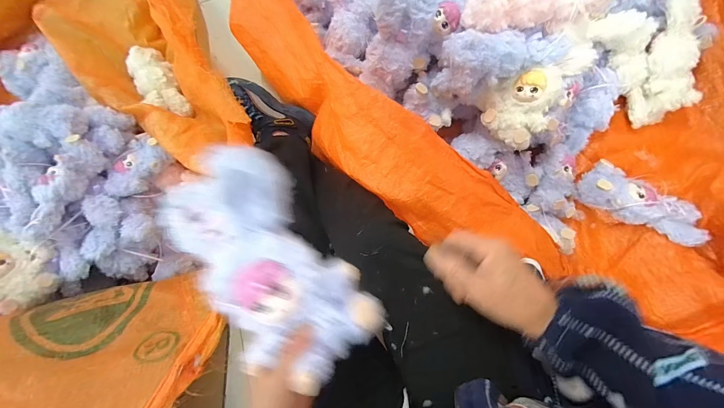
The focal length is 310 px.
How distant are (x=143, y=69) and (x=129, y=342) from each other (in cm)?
67.4

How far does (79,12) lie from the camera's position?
0.802 meters

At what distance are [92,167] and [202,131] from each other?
26.3cm

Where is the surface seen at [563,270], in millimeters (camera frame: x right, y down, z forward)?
(300, 98, 459)

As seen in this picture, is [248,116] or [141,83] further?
[141,83]

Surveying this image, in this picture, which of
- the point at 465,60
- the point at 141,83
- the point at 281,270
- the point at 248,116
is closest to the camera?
the point at 281,270

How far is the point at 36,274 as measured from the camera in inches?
25.34

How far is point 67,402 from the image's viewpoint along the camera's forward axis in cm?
44.7

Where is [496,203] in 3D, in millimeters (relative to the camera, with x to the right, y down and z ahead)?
(204, -1, 468)

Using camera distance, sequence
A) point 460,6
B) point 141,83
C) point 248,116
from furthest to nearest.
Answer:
point 141,83
point 248,116
point 460,6

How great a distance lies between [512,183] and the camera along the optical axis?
0.665 meters

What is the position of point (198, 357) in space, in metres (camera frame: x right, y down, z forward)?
(-0.237, 0.222, 0.447)

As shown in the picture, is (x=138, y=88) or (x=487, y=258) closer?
(x=487, y=258)

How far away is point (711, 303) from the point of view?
1.786ft

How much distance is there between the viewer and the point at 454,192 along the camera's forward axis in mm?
426

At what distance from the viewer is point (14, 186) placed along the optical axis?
61.9 centimetres

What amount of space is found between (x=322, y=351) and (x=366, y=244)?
13.8 cm

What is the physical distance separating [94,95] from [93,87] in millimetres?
18

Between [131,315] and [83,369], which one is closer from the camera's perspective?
[83,369]

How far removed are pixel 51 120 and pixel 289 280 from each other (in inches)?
29.13

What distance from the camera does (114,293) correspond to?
57.8 cm

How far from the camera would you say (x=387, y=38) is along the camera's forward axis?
0.550 meters

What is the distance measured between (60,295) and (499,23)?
40.49 inches
